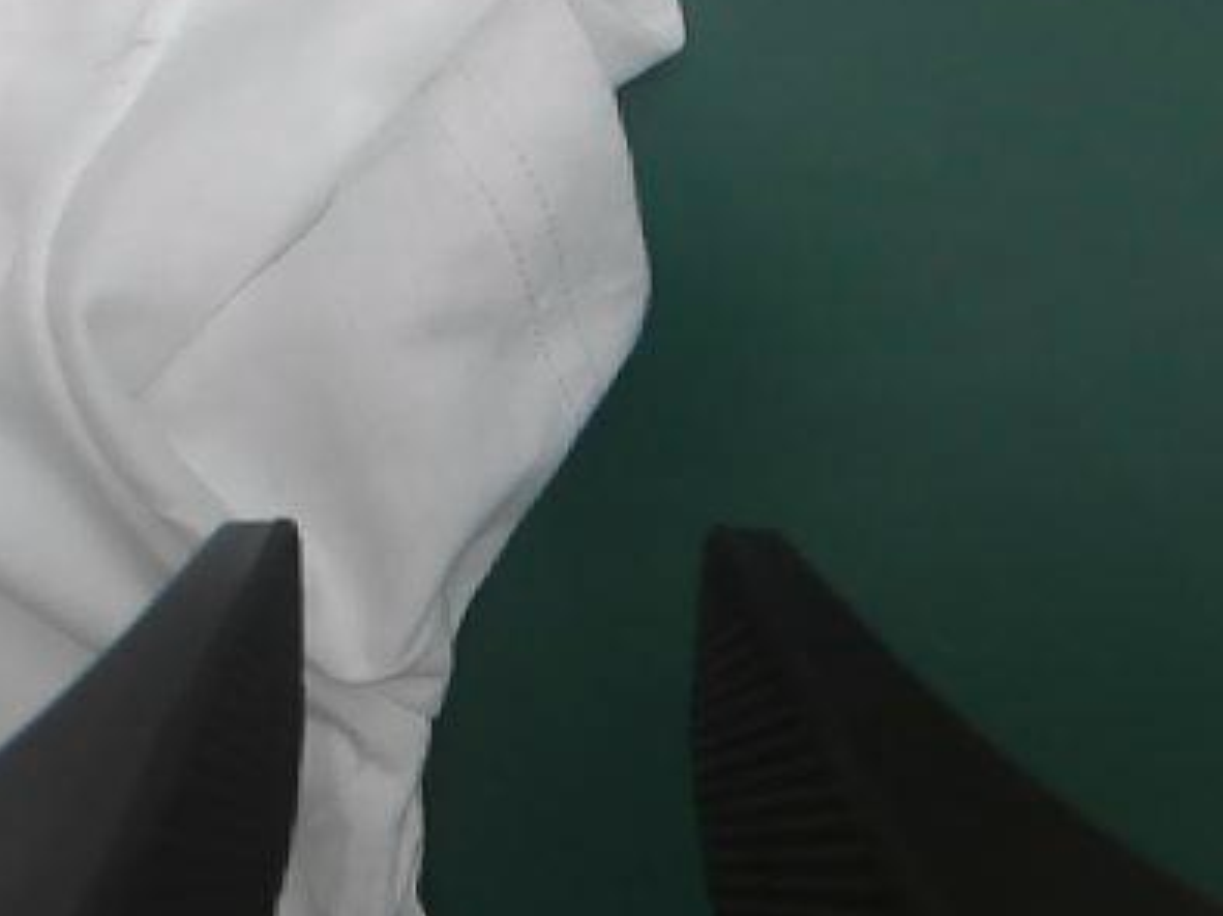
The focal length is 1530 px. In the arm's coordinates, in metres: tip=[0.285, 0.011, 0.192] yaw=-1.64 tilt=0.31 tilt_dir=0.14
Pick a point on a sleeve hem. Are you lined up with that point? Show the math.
Sleeve hem: pixel (488, 231)
Where the gripper would land: (532, 424)
Gap right in the picture ~ -0.006 m
Gap up in the picture ~ 0.028 m
Picture right, in the arm's axes = (cos(yaw), sin(yaw)) = (cos(-1.64), sin(-1.64)) = (-0.069, -0.998)
Picture up, in the arm's axes = (-sin(yaw), cos(yaw)) = (0.998, -0.069)
Move = gap right * picture right + gap up * picture up = -0.006 * (-0.069, -0.998) + 0.028 * (0.998, -0.069) = (0.028, 0.004) m
Target = tip + move = (0.285, 0.011) + (0.028, 0.004) = (0.313, 0.015) m
Length of the move = sqrt(0.028**2 + 0.004**2) = 0.028 m
Lined up (within 0.02 m)? 0.028 >= 0.02, so no
